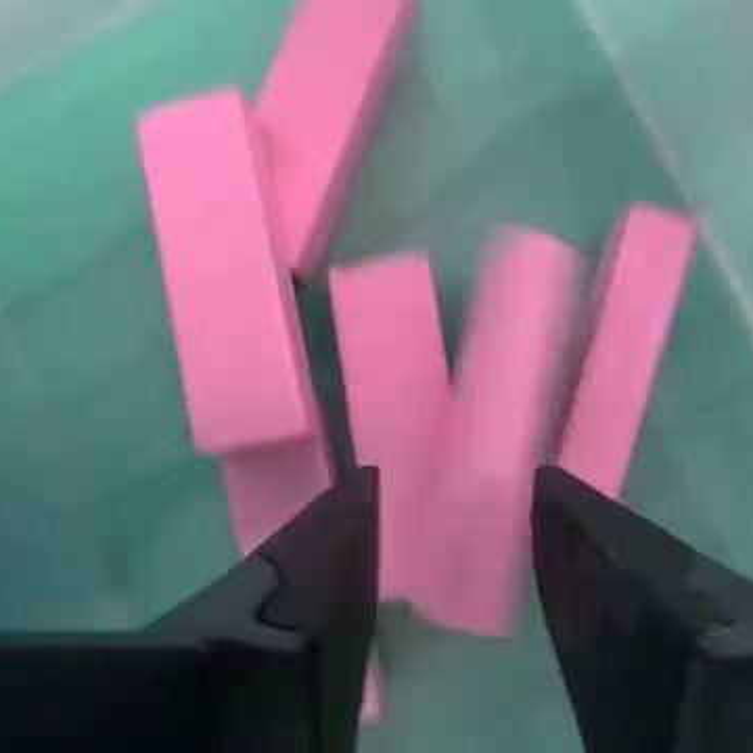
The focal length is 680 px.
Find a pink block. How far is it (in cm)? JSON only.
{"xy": [341, 49], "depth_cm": 15.9}
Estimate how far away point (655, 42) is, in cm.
17.0
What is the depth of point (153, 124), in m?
0.15
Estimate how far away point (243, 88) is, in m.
0.18
